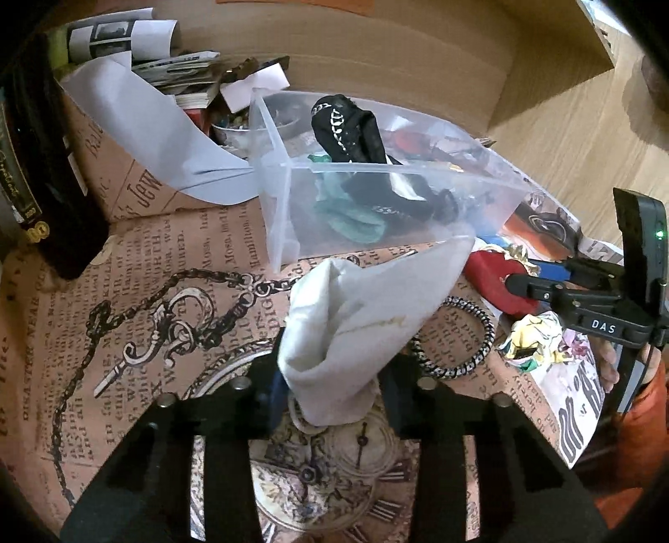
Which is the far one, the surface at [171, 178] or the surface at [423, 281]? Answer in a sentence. Comparing the surface at [171, 178] with the surface at [423, 281], the object at greater depth is the surface at [171, 178].
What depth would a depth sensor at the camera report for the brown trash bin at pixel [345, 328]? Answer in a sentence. I can't spot any brown trash bin.
